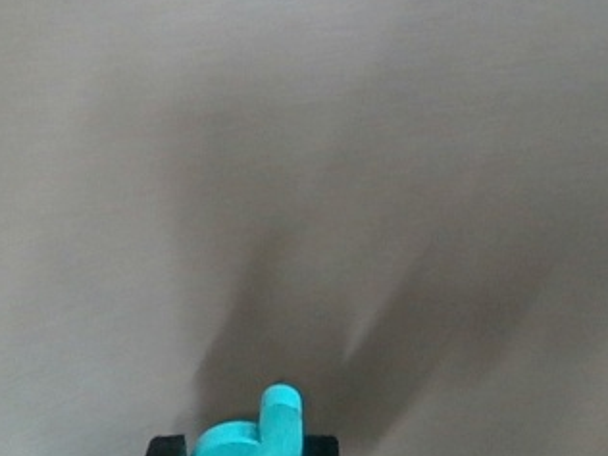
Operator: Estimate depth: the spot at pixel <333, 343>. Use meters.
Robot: 0.162 m
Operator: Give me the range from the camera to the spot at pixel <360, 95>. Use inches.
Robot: 5.9 in
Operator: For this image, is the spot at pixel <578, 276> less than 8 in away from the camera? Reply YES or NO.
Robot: YES
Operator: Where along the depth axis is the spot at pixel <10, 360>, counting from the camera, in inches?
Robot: 6.5 in
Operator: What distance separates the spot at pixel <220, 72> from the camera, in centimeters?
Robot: 14.9 cm
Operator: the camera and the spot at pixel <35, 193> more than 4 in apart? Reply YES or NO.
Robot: YES
